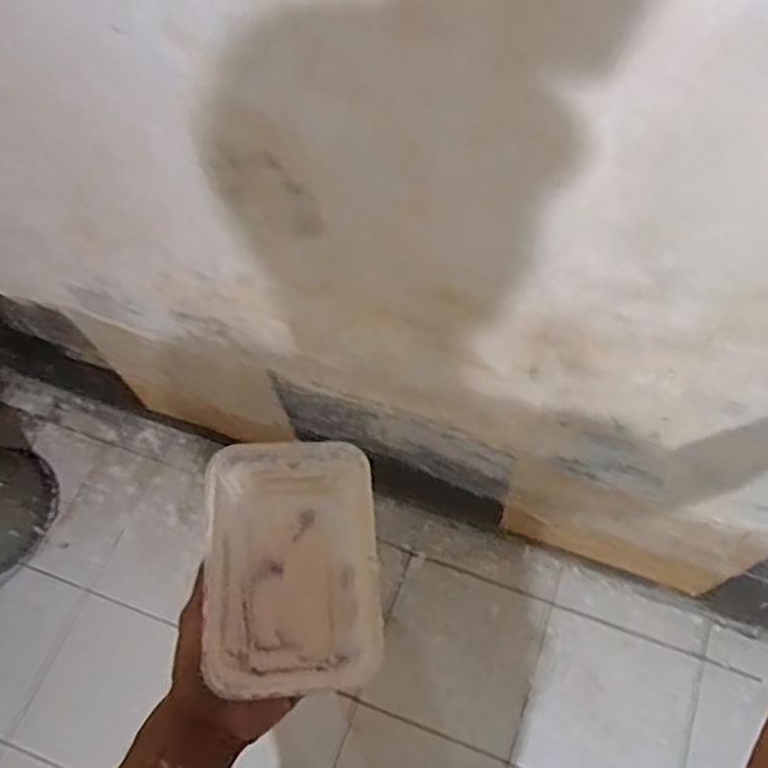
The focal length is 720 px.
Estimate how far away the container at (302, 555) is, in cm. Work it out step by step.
Opposite edges: (291, 441), (291, 697)
True size ≈ 18.1 cm
Size in pixels = 697 - 441 = 256 px
Distance = focal length · true size / size in pixels = 720 · 18.1 / 256 = 50.9 cm
